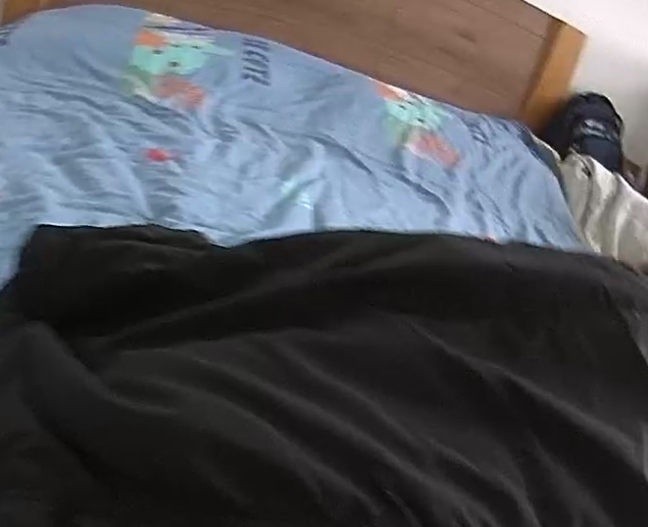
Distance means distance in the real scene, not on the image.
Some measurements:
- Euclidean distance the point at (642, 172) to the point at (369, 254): 201.4 cm
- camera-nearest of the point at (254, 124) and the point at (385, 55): the point at (254, 124)
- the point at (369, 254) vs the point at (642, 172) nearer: the point at (369, 254)
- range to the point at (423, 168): 117.4 cm
